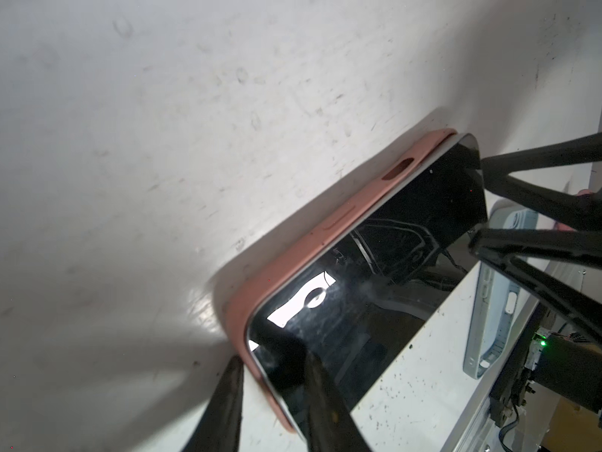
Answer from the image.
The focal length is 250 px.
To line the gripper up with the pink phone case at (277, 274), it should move zero centimetres to the right and three centimetres up.
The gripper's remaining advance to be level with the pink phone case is one centimetre.
